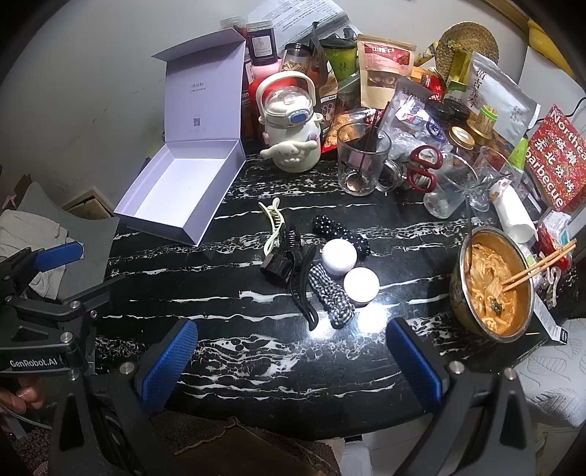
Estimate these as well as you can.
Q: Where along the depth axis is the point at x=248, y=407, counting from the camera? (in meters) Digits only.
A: 0.251
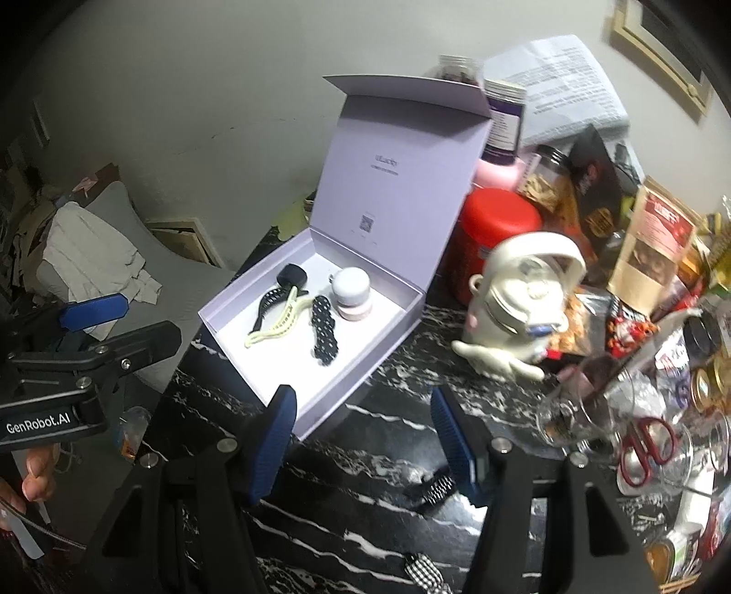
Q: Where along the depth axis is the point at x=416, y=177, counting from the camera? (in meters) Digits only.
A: 0.300
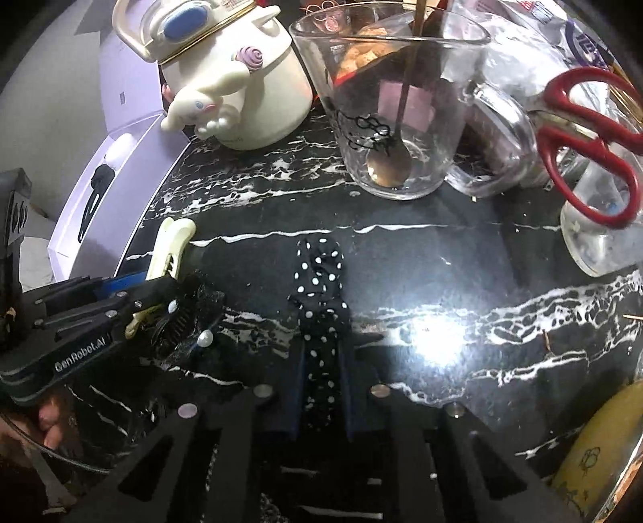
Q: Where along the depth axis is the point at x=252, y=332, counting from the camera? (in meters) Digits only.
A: 0.148
